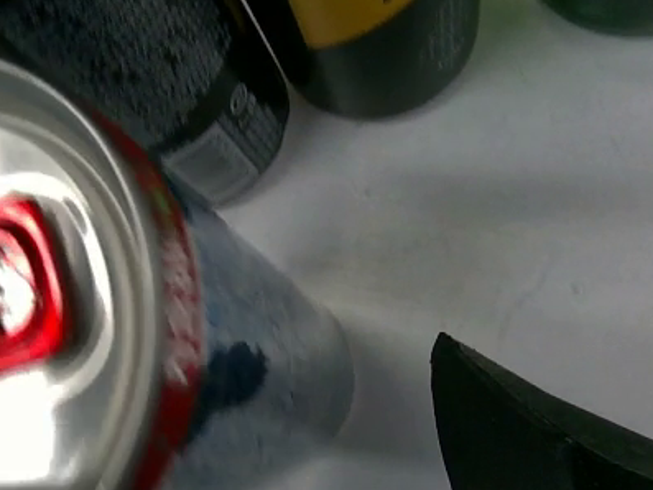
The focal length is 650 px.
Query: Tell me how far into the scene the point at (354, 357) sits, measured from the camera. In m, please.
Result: 0.177 m
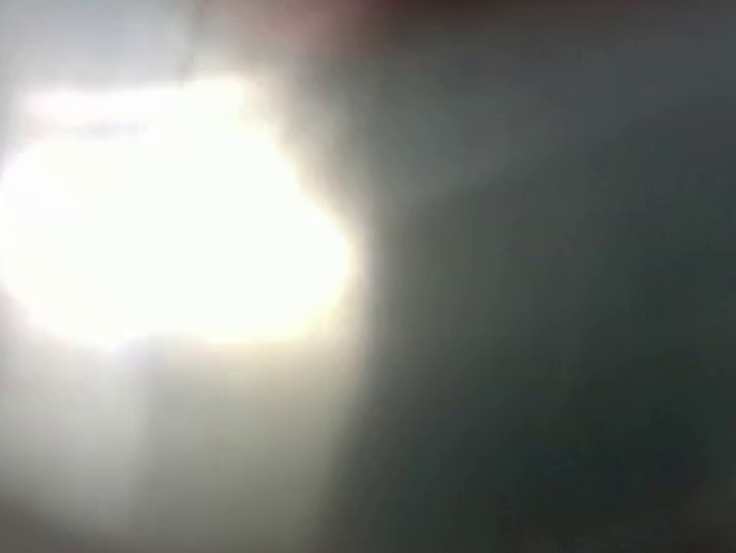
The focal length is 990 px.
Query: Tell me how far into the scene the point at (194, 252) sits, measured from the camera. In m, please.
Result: 0.188 m
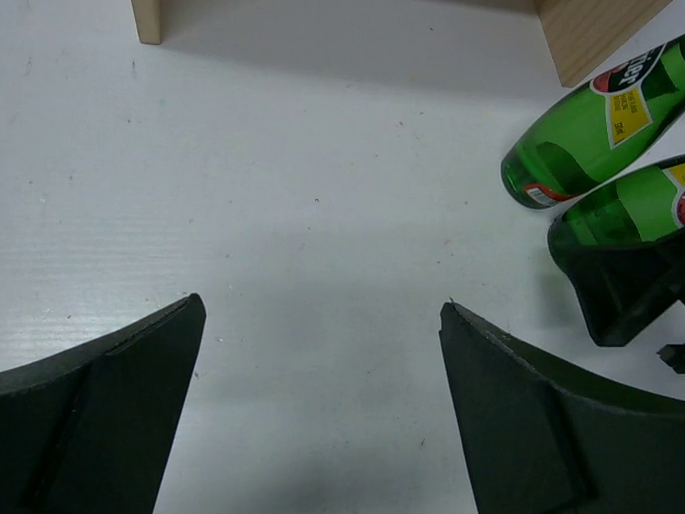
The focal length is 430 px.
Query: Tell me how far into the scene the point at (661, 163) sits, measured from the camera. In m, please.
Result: 0.280 m
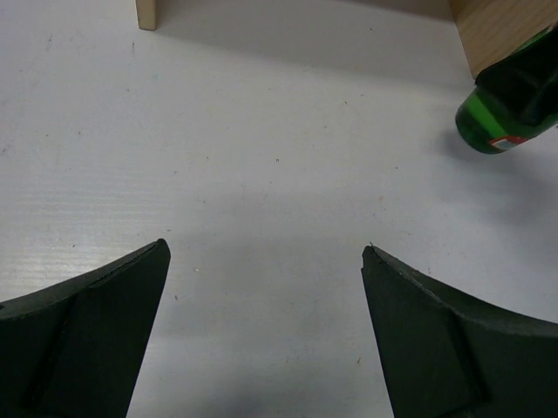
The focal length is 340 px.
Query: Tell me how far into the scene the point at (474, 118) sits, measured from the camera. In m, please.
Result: 0.291 m
